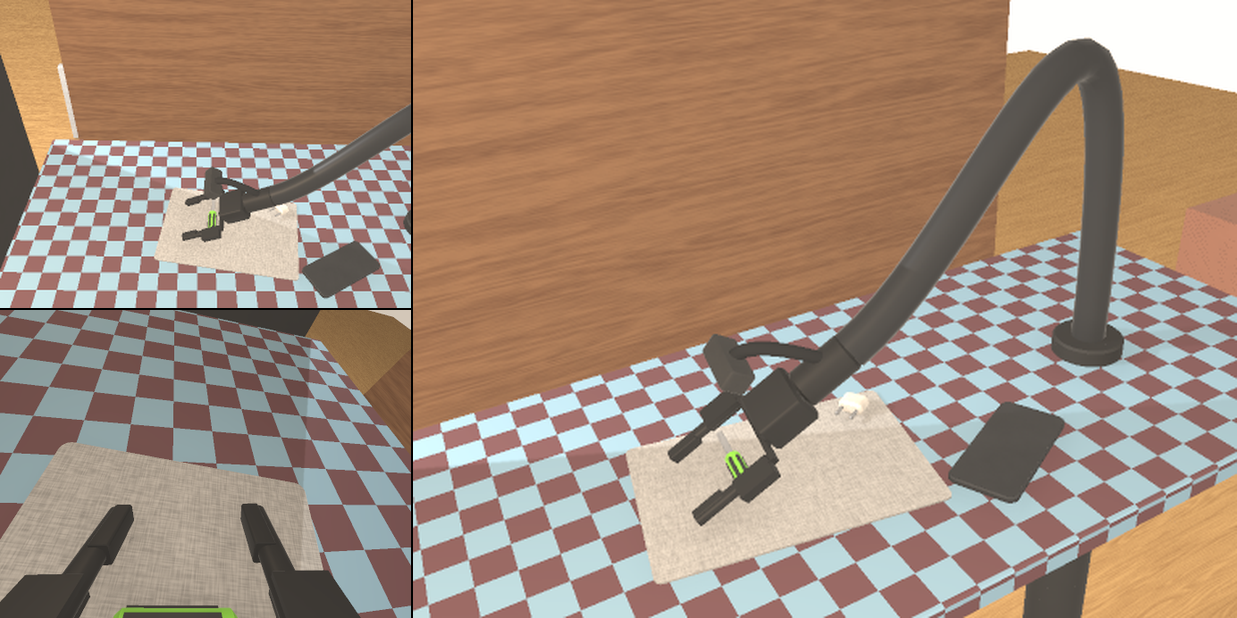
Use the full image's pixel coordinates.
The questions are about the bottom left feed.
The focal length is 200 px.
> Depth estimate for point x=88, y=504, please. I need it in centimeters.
13.9cm
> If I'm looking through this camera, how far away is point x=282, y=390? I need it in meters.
0.277m
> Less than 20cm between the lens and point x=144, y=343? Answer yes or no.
No
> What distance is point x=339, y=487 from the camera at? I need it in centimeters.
20.0cm
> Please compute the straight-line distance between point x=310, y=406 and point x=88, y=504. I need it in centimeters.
27.7cm
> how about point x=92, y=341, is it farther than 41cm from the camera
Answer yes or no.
No
